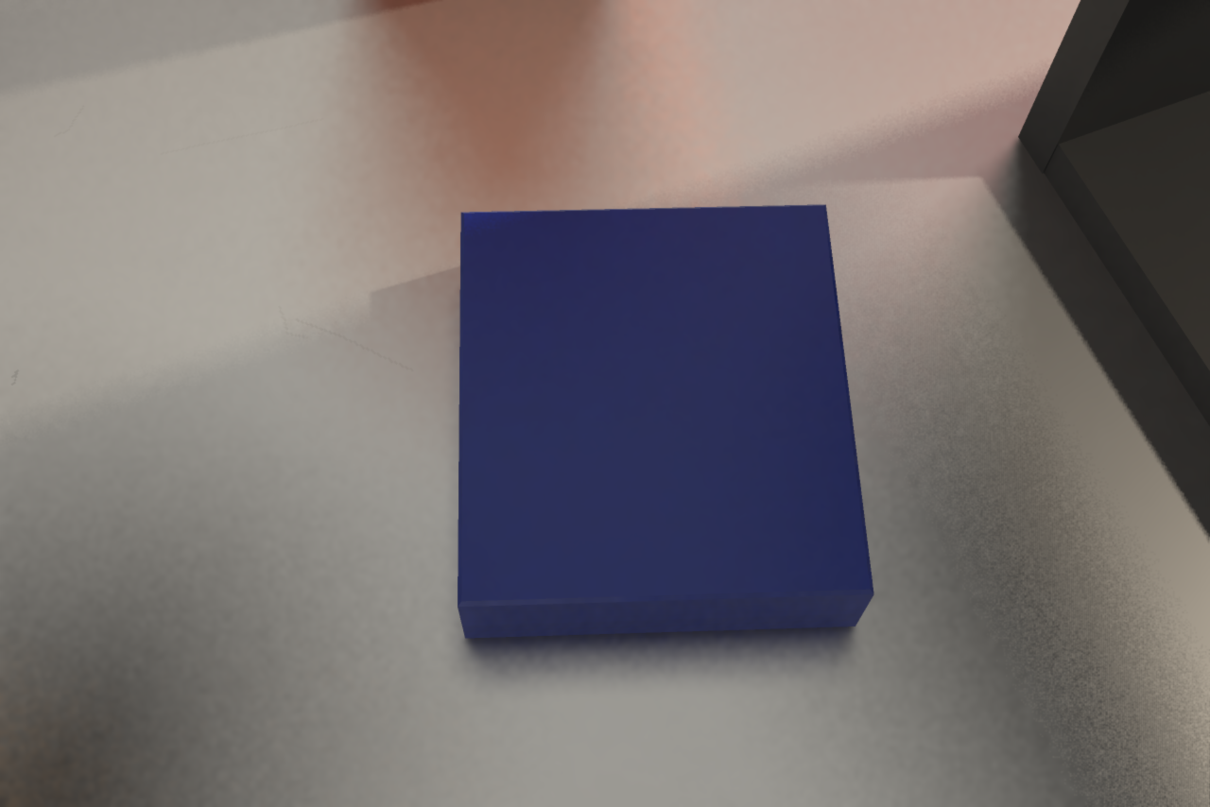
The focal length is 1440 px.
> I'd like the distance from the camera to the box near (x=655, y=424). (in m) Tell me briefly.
Looks like 0.287 meters.
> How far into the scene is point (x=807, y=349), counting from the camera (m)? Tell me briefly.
Maybe 0.295 meters.
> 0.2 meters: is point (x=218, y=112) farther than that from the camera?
yep
